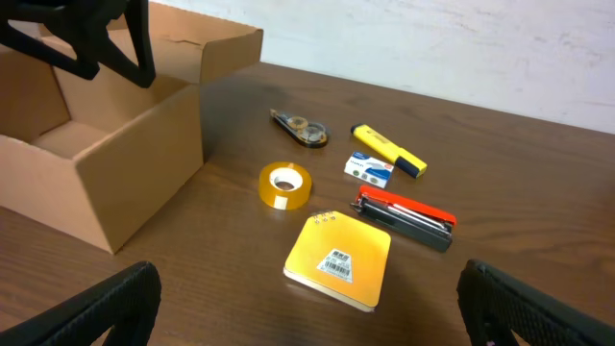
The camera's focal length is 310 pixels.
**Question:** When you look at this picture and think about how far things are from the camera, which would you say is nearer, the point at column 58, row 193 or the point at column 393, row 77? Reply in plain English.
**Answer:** Between the point at column 393, row 77 and the point at column 58, row 193, the nearer to the camera turns out to be the point at column 58, row 193.

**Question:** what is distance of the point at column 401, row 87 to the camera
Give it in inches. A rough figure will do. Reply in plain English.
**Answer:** In camera coordinates, the point at column 401, row 87 has a depth of 23 inches.

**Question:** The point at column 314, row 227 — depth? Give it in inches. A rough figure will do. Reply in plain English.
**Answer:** The distance from the camera to the point at column 314, row 227 is 11 inches.

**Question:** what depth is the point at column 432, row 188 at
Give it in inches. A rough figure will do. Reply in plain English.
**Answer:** From the lens, the point at column 432, row 188 is about 15 inches away.

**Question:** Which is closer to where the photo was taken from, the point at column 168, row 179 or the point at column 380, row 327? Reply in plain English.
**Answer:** Comparing the point at column 168, row 179 with the point at column 380, row 327, the nearer to the camera is the point at column 380, row 327.

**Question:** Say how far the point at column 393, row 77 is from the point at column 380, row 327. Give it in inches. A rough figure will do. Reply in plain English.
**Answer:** The point at column 380, row 327 lies at a distance from the point at column 393, row 77 of about 18 inches.

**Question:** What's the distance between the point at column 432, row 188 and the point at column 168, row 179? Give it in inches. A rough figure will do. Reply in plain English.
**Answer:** The point at column 432, row 188 and the point at column 168, row 179 sit about 12 inches from each other.

